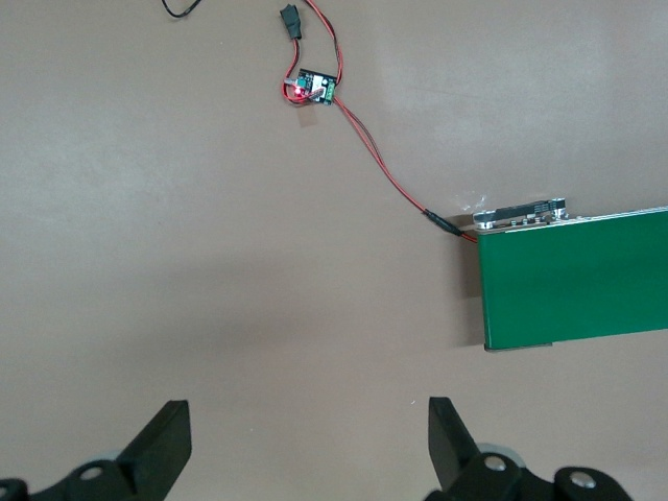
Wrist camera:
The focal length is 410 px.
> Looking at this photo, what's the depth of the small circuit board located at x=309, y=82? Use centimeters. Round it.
Around 51 cm.
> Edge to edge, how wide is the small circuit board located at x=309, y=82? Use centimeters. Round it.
Best guess: 3 cm.
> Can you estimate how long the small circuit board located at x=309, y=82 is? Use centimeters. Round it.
5 cm or so.
